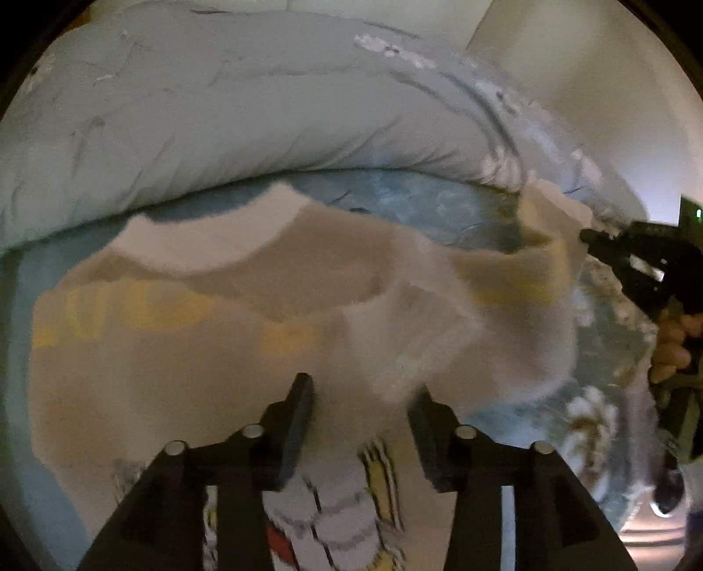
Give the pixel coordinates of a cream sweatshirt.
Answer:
[185,352]

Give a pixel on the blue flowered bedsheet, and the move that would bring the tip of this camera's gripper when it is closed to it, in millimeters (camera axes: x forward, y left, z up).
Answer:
[422,207], offset (121, -66, 134)

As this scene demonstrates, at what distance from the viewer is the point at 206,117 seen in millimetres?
182

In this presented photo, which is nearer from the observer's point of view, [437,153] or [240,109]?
[240,109]

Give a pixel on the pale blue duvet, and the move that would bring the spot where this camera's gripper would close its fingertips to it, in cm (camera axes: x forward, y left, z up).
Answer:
[246, 114], offset (6.6, 10.5, 21.8)

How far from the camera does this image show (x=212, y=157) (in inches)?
7.58

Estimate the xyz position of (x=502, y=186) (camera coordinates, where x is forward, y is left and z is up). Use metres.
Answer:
(0.283, -0.184, 0.151)

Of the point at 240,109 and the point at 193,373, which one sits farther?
the point at 240,109

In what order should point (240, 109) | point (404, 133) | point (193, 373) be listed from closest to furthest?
point (193, 373) < point (240, 109) < point (404, 133)

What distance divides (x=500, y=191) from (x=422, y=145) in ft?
0.386

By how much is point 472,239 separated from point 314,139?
0.609 ft

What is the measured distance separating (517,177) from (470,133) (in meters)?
0.084

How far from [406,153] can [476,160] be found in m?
0.096

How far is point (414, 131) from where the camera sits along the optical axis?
25.9 cm

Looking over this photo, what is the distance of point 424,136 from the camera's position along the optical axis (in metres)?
0.261

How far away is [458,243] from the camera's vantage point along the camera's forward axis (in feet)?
0.813

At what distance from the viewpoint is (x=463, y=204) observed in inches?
10.48

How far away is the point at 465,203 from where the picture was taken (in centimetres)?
26.7

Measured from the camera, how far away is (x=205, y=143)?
18.6cm

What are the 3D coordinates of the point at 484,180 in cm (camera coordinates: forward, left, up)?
(27.8, -15.5, 15.4)
